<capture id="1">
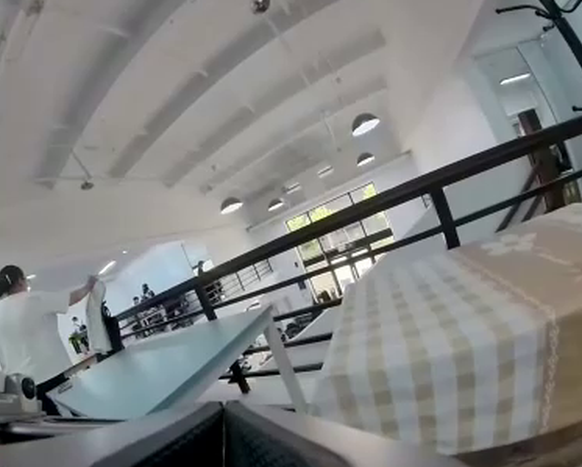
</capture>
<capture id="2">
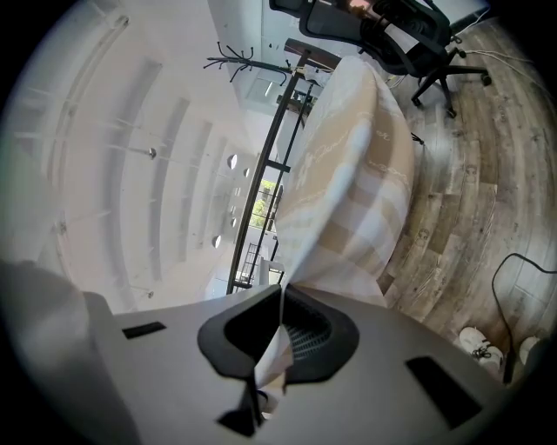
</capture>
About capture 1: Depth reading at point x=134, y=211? 4.00 m
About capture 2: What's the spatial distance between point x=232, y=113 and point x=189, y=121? 1.27 m
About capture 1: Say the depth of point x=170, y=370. 0.56 m
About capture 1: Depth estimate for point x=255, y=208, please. 6.54 m
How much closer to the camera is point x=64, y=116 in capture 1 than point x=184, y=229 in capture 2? 2.11 m
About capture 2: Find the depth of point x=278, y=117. 1.03 m
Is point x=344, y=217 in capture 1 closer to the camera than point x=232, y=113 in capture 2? yes
